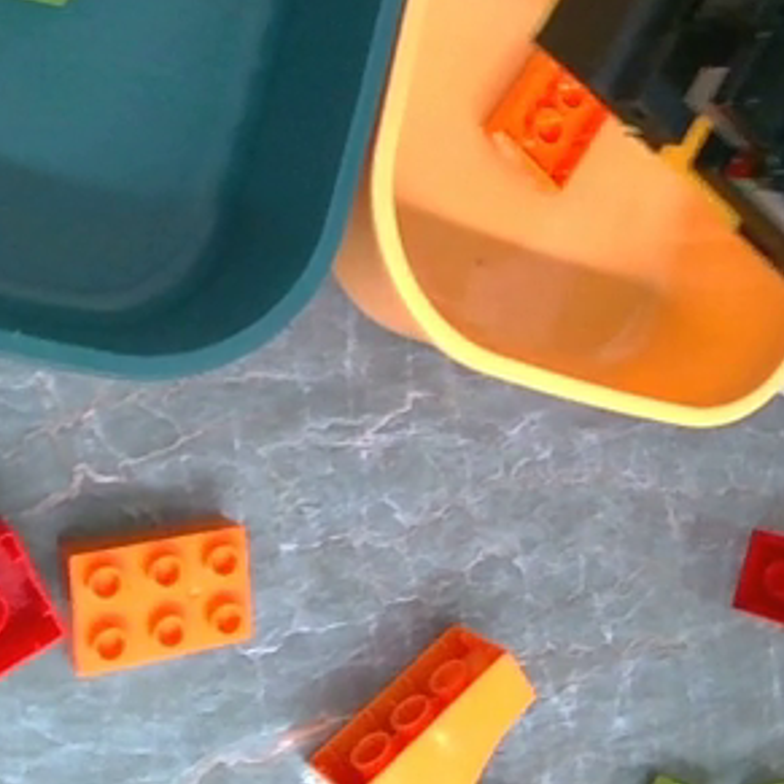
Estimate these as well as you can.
<question>If each half of the frame held a separate inventory, which half's inventory, right or left, would contain the orange brick at (548, 119)?
Options: right | left</question>
<answer>right</answer>
<question>Explaining to a person looking back at the camera: is the square orange lego at (165, 594) on their left or right relative to the orange brick at (548, 119)?
Options: right | left</question>
<answer>right</answer>
<question>Suppose a robot must pull the square orange lego at (165, 594), not push it, so it ends up further off-centre in the image. Which side of the square orange lego at (165, 594) should the gripper hold, right or left?
Options: left | right</question>
<answer>left</answer>
